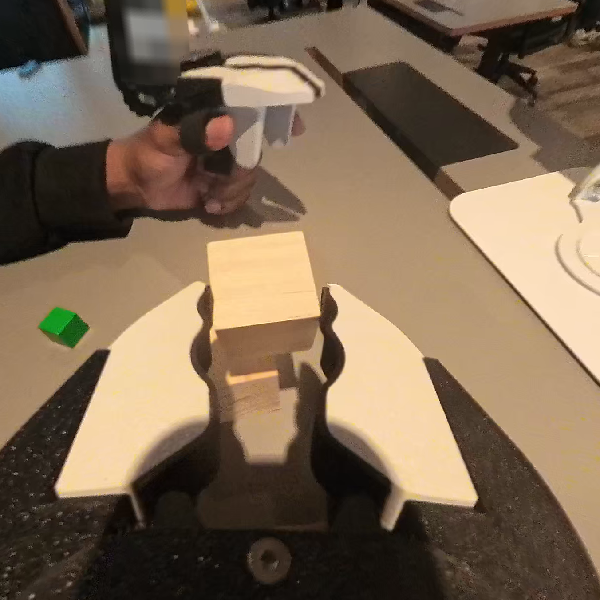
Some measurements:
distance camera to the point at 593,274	28.2 centimeters
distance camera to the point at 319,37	62.3 centimeters
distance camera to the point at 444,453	6.9 centimeters
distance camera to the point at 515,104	46.1 centimeters
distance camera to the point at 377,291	28.3 centimeters
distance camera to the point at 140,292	28.3 centimeters
